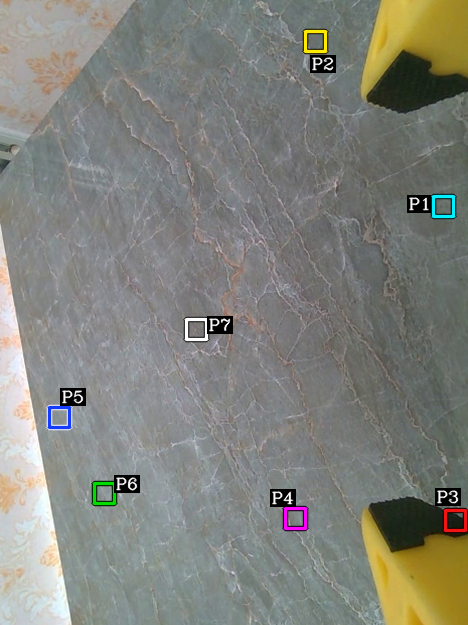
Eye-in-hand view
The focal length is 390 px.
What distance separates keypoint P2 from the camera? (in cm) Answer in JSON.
{"answer_cm": 16.9}
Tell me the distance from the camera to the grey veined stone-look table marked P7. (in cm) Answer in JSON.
{"answer_cm": 22.6}
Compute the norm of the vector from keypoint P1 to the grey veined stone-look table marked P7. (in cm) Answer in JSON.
{"answer_cm": 13.7}
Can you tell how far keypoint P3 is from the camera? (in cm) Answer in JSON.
{"answer_cm": 8.7}
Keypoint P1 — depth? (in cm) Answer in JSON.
{"answer_cm": 14.2}
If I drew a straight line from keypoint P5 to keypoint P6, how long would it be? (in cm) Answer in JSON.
{"answer_cm": 7.9}
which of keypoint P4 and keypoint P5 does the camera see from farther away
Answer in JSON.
{"answer": "keypoint P5"}
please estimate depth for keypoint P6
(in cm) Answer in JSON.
{"answer_cm": 29.9}
